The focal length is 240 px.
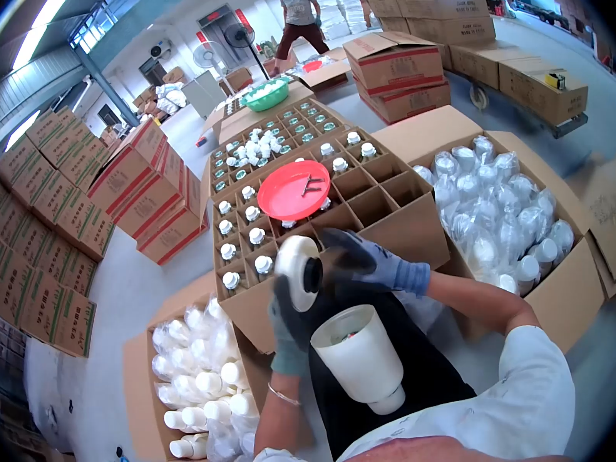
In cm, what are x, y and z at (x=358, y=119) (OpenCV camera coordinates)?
(48.5, -105.3, 203.6)

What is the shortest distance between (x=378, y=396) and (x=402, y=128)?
1.251 metres

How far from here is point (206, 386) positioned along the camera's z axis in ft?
2.261

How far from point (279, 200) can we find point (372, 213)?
29.1cm

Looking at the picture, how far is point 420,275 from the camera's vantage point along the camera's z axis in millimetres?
313

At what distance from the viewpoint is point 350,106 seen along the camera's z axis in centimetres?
204.1

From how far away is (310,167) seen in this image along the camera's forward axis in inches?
30.78

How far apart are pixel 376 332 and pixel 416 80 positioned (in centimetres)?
150.8

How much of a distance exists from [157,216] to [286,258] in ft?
4.944

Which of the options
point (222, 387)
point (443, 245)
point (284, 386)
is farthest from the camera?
point (222, 387)

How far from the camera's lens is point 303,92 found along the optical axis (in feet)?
4.436

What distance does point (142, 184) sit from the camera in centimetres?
127.3

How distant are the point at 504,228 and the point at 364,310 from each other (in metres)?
0.570

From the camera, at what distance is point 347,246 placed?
35.0cm

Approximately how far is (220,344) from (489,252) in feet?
3.034

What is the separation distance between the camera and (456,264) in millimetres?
628

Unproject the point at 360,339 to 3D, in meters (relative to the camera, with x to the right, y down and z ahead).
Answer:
(0.084, 0.169, 0.335)

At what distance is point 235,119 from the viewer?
1.536m

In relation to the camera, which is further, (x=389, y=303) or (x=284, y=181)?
(x=284, y=181)

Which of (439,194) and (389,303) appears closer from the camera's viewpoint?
(389,303)

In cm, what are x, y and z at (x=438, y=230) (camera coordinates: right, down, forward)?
(37.4, -0.2, 60.2)

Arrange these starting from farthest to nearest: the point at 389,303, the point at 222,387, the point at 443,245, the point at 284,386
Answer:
the point at 222,387, the point at 443,245, the point at 389,303, the point at 284,386

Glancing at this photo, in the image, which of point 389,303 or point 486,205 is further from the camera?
point 486,205
